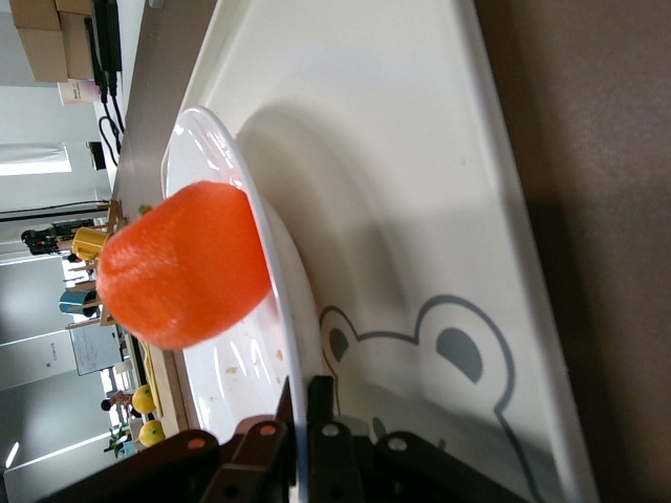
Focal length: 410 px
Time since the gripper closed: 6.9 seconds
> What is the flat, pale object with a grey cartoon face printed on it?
It is a tray.
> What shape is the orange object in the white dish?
Rounded and blocky
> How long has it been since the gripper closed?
It has been 6.9 seconds since the gripper closed.
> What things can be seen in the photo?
There is a white dish with an orange object in it, a pale tray, a black gripper, cardboard boxes, yellow round objects and a whiteboard in the background.
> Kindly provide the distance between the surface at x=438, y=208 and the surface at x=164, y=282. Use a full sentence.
The straight-line distance between the surface at x=438, y=208 and the surface at x=164, y=282 is 3.7 inches.
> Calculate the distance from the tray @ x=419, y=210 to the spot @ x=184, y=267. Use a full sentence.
The segment joining the tray @ x=419, y=210 and the spot @ x=184, y=267 has a length of 3.2 inches.
